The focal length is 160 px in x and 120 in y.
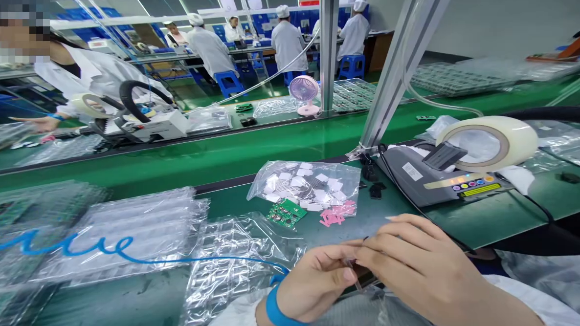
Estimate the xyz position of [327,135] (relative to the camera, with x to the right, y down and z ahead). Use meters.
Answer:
(0.203, -0.198, 0.811)

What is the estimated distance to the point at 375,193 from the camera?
0.374 meters

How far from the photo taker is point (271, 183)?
17.16 inches

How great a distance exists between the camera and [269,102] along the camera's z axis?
0.924 m

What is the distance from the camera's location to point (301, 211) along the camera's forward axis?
1.219ft

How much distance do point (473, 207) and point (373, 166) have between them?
26.2 centimetres

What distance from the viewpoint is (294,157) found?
120.0 cm

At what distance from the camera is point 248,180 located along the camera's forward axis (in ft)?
1.755

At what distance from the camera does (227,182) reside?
1.719 ft

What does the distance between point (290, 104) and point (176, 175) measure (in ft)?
2.226

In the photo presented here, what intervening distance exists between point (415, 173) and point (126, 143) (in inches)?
42.13

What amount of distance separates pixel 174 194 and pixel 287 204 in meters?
0.287

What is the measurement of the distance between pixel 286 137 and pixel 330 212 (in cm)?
63.2

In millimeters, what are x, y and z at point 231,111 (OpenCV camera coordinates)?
(-302, -363, 880)

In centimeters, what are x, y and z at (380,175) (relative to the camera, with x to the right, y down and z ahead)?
(25.9, 4.8, 40.8)

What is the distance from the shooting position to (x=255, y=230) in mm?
373

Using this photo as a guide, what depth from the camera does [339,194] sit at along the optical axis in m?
0.386
